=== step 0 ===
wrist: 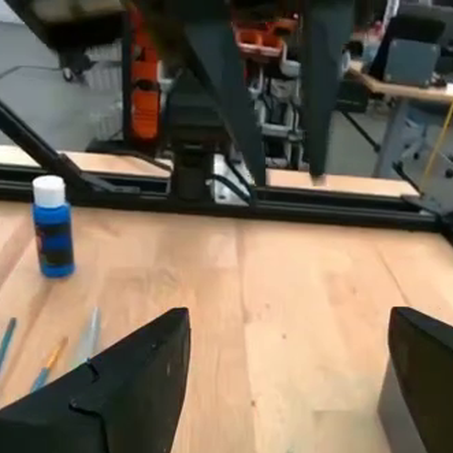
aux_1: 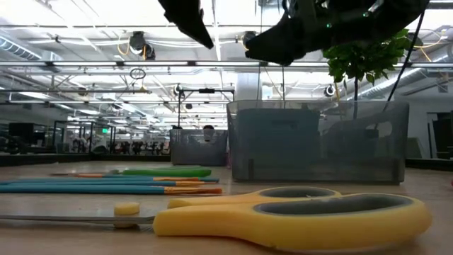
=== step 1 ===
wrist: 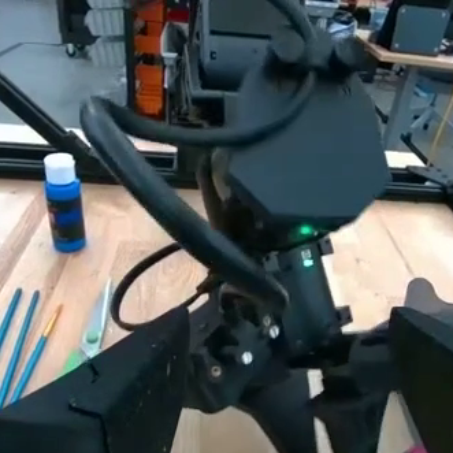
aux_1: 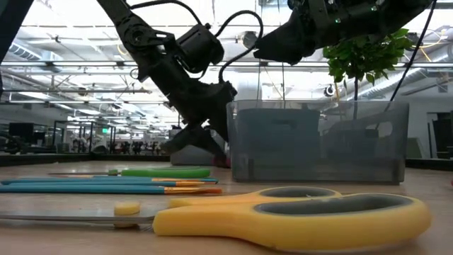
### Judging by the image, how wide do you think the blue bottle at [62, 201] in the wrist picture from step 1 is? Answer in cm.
approximately 3.2cm

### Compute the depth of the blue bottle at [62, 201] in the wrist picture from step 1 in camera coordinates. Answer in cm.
approximately 42.5cm

